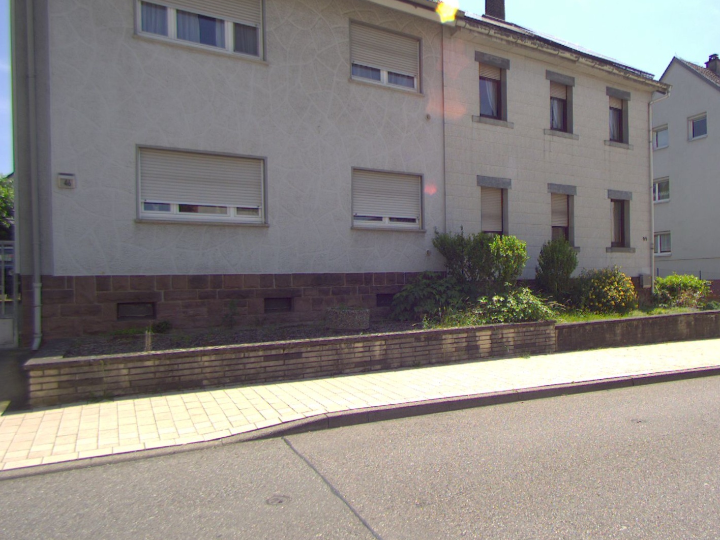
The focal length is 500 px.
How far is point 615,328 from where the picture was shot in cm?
984

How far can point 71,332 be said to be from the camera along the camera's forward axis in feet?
28.5

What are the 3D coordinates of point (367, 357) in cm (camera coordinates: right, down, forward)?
(13, 123, 740)

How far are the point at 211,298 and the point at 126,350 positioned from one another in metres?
2.89

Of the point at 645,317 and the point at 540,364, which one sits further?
the point at 645,317

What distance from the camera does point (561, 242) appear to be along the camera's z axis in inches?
464

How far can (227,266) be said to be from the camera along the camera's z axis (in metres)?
9.80

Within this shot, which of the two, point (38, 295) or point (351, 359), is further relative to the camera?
point (38, 295)

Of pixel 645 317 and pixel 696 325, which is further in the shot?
pixel 696 325

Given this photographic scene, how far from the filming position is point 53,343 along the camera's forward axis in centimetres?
726

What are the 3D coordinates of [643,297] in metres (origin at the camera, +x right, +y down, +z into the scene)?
(9.05, 0.84, 15.09)

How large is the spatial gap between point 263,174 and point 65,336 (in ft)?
13.9

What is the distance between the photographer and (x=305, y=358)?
6.96 metres

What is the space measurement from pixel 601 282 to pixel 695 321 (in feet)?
8.08

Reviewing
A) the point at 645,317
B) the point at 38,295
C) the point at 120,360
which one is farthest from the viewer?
the point at 645,317

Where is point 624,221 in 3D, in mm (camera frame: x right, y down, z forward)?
(8268, -1467, 14887)

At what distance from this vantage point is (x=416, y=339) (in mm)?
7789

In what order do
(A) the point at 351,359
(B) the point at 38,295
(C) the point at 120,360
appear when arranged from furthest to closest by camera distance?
(B) the point at 38,295
(A) the point at 351,359
(C) the point at 120,360

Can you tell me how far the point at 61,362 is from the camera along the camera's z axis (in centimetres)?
580

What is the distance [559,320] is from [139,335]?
24.1 ft

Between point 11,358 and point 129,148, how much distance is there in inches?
143

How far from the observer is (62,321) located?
28.3ft

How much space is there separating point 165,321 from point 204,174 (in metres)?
2.69
